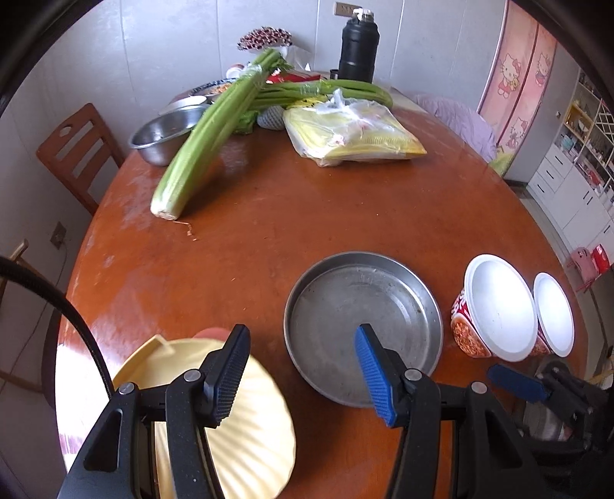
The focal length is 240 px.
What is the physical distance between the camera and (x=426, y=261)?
0.240 meters

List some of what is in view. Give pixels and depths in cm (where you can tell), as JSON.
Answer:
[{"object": "yellow plastic bag", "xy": [353, 133], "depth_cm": 27.9}, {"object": "black flask", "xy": [359, 50]}, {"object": "shallow steel pan", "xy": [339, 320], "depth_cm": 20.0}, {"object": "wooden chair", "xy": [77, 150]}, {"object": "yellow shell-shaped plate", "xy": [253, 434], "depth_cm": 13.3}, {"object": "brown table", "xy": [307, 215], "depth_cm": 26.7}]

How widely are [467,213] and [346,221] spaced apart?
8.16 inches

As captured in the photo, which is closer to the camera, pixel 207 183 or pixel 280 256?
pixel 280 256

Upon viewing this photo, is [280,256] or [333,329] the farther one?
[280,256]

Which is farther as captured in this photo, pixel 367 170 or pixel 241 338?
pixel 367 170

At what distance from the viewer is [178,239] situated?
0.245 meters

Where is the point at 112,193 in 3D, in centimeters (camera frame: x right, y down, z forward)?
(-34.0, -13.3, 29.9)

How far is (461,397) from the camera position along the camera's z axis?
0.205ft

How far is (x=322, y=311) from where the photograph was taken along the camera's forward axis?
0.668 ft

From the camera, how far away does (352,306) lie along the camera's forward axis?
8.17 inches

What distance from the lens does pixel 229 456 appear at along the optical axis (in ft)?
0.406

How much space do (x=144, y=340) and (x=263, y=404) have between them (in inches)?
5.30

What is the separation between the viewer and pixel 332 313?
20.3 centimetres

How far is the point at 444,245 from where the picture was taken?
10.02 inches

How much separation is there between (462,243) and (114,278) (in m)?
0.437

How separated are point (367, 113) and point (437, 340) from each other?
1.164 feet

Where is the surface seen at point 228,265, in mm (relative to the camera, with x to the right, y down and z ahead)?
(-77, -4, 228)
